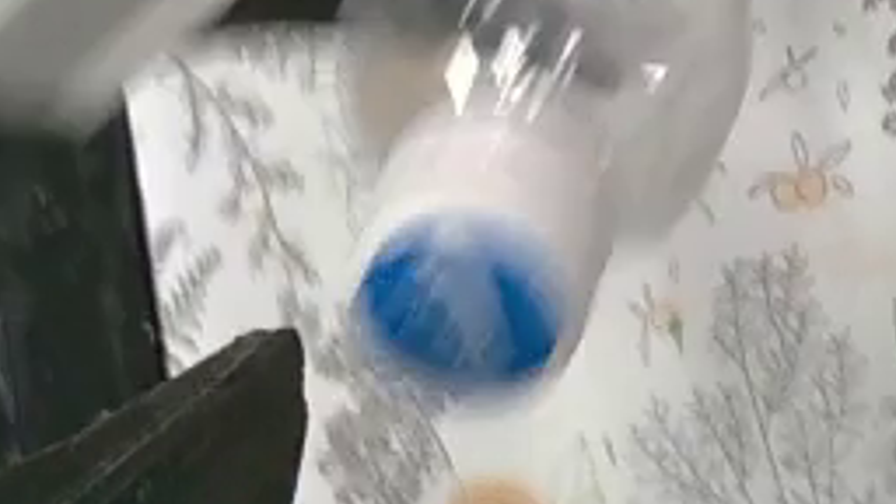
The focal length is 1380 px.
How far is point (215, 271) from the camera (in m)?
0.47
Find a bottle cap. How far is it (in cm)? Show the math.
Location: (488, 239)
Endpoints: (472, 395), (488, 119)
Span in pixels = √((488 - 472)² + (395 - 119)²) = 276 px
Real span ≈ 3.4 cm
Distance from the camera = focal length × real span / span in pixels = 1380 × 3.4 / 276 = 17.0 cm
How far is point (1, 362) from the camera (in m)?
0.49
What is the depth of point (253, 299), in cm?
45.9
